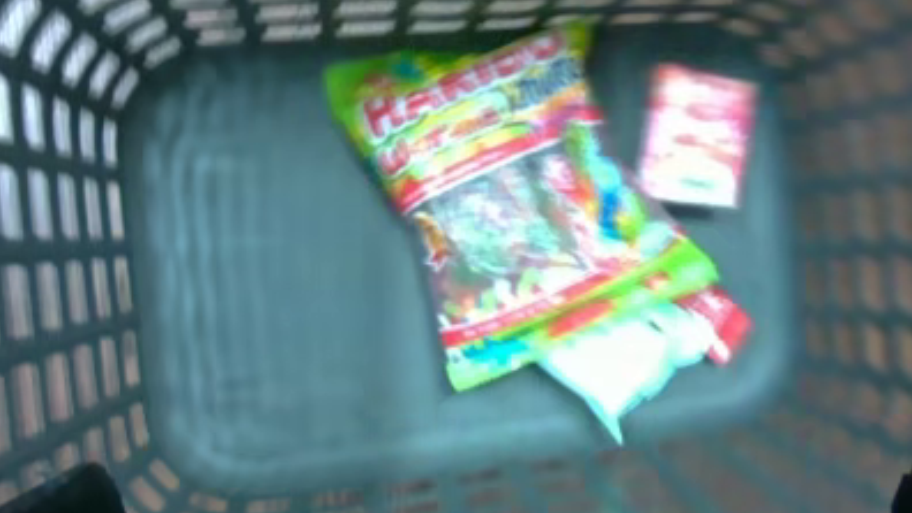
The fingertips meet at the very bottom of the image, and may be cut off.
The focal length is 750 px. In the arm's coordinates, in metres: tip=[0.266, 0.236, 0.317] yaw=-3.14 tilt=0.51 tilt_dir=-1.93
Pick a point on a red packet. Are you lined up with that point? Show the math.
Red packet: pixel (703, 104)
Going straight down, the gripper lands at: (397, 311)
Error right in the picture ~ 0.164 m
Error up in the picture ~ 0.116 m
Picture right, in the arm's axes = (cos(yaw), sin(yaw)) = (cos(-3.14), sin(-3.14)) = (-1.000, -0.002)
Picture up, in the arm's axes = (-sin(yaw), cos(yaw)) = (0.002, -1.000)
Move = error right * picture right + error up * picture up = 0.164 * (-1.000, -0.002) + 0.116 * (0.002, -1.000) = (-0.164, -0.116) m
New position = tip + move = (0.266, 0.236) + (-0.164, -0.116) = (0.102, 0.120) m
Length of the move = sqrt((-0.164)**2 + (-0.116)**2) = 0.201 m
Lined up (within 0.02 m)? 0.201 >= 0.02, so no
